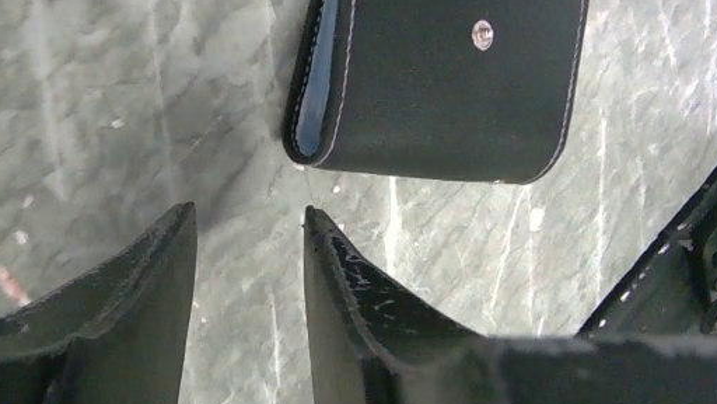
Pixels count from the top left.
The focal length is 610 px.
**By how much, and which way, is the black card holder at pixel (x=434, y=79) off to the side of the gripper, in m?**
right by 0.053

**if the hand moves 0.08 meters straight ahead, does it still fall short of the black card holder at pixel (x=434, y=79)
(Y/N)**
N

